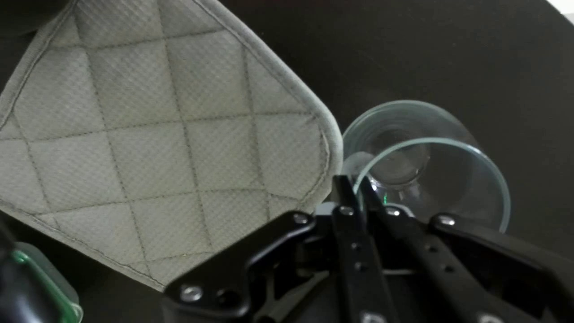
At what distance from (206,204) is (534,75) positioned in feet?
0.88

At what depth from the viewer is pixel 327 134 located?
22.6cm

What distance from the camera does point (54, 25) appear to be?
8.14 inches

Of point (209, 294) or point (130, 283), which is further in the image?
point (130, 283)

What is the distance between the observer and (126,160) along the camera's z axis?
0.23 m

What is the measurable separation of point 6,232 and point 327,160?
0.24m

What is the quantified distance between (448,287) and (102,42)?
0.23 metres

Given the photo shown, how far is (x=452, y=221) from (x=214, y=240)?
188 mm

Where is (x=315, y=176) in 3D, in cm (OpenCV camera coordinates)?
(1.9, 1.0, 24.1)

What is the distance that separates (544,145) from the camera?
270 mm

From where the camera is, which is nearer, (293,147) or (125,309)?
(293,147)

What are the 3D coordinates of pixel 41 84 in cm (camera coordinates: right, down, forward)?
(-16.3, -5.2, 21.7)

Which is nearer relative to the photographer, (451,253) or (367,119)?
(451,253)

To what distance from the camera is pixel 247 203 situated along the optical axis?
0.823 ft

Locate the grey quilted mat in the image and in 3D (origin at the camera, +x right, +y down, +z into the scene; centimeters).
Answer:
(143, 125), at (-10.2, -2.6, 22.9)

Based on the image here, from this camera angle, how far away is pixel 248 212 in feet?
0.83

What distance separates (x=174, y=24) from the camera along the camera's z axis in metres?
0.21

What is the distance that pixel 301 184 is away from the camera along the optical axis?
0.801ft
